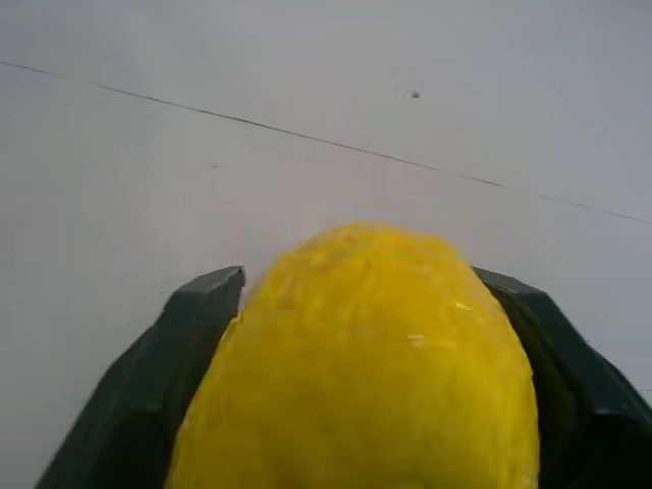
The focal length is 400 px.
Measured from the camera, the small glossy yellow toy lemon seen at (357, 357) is 56 millimetres away.
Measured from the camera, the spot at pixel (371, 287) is 61 millimetres away.
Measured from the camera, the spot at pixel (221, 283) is 79 millimetres away.
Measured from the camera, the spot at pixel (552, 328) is 67 millimetres away.
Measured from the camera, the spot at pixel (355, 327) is 58 millimetres away.
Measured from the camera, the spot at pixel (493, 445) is 55 millimetres away.
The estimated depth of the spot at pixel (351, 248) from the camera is 68 millimetres.
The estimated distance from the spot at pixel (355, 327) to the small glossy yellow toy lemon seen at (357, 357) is 4 millimetres.
